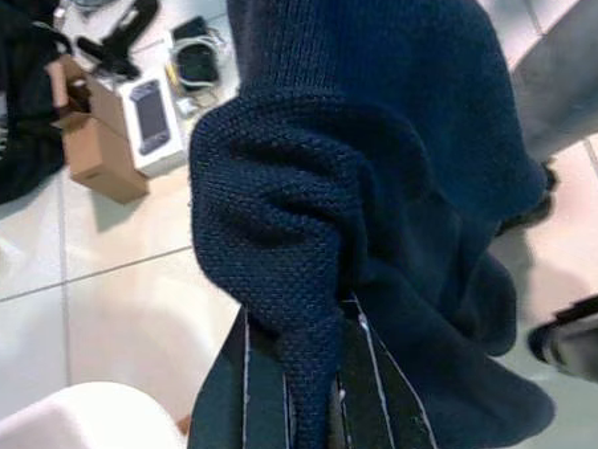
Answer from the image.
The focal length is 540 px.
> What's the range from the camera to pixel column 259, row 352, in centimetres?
about 7.7 centimetres
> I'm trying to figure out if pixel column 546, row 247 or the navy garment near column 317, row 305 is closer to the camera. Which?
the navy garment near column 317, row 305
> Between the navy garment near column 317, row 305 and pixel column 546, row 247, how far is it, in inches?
about 37.7 inches
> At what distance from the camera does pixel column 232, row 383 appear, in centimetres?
about 7.3 centimetres
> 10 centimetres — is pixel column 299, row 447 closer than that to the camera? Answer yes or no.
yes
